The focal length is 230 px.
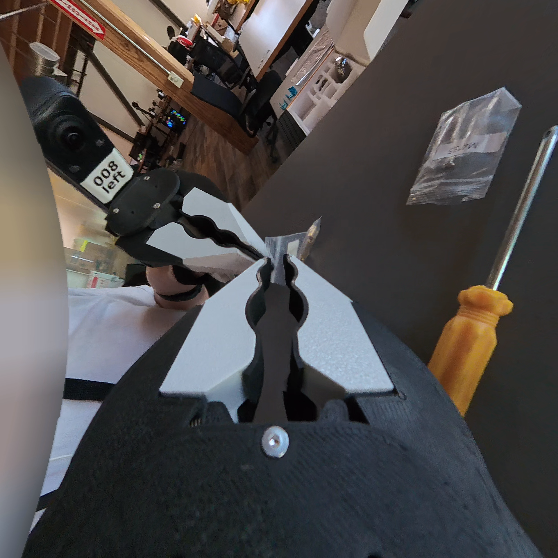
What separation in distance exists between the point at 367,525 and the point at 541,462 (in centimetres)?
9.1

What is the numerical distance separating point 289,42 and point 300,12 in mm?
158

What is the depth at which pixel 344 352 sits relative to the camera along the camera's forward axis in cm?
7.5

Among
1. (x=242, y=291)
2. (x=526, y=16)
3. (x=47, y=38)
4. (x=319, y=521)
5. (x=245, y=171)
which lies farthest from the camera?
(x=47, y=38)

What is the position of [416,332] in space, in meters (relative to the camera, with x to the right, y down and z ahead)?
(0.071, 0.028, 0.122)

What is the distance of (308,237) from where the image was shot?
17.9 cm

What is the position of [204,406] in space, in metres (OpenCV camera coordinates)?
(-0.020, 0.033, 0.061)

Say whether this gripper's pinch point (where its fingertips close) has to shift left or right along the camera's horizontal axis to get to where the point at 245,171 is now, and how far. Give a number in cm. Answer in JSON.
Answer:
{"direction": "left", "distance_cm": 44.1}

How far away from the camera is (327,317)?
89 millimetres

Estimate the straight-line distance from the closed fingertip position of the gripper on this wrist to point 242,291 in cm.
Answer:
5.6

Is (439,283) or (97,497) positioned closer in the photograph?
(97,497)

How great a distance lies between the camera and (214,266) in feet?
0.540

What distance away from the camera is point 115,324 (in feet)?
0.875

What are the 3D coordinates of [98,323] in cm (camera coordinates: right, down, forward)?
(-19.9, 4.9, 25.8)

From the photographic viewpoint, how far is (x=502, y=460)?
8.9cm

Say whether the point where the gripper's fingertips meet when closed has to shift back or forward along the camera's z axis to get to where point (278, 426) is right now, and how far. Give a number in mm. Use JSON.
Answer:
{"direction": "back", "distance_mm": 100}

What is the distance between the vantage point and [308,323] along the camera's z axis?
0.086 metres

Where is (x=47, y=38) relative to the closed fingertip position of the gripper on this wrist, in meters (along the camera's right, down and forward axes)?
(-4.923, -5.116, 4.834)

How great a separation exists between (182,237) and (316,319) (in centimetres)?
13.2

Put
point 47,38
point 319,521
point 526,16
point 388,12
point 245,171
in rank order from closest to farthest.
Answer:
point 319,521 → point 526,16 → point 388,12 → point 245,171 → point 47,38

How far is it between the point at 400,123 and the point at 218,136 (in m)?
5.186

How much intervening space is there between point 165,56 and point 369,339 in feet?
11.190

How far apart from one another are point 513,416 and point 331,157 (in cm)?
20.5

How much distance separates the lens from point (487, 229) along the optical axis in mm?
112

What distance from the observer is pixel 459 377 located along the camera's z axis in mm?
93

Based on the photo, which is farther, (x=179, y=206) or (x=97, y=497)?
(x=179, y=206)
